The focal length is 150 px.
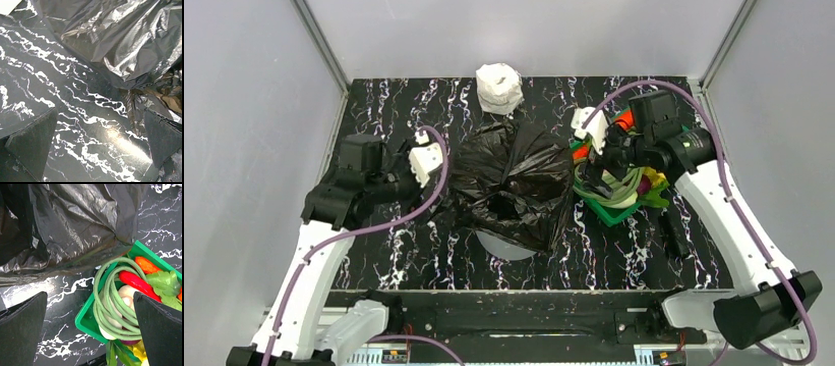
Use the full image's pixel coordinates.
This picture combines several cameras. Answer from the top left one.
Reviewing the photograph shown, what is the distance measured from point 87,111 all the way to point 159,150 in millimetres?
285

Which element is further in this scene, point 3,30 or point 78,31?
point 3,30

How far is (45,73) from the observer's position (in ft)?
1.368

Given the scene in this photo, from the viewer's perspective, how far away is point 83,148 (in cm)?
37.7

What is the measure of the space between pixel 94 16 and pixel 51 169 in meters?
0.401

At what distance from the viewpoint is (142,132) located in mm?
176

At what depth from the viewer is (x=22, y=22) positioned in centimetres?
44.6

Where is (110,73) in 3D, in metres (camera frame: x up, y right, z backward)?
(0.012, 0.014, -0.104)

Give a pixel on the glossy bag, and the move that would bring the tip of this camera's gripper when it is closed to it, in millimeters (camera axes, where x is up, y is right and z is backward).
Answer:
(138,41), offset (53, 23, 54)

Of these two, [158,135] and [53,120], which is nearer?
[158,135]

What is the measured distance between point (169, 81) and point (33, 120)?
3.92 inches

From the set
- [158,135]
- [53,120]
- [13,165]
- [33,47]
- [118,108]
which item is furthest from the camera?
[33,47]

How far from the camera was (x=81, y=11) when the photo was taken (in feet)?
0.361

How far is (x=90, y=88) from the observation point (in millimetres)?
386

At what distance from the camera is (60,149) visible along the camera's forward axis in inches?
15.37

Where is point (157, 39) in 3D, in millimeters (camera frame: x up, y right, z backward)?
(33, 43, -92)

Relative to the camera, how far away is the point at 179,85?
97 mm
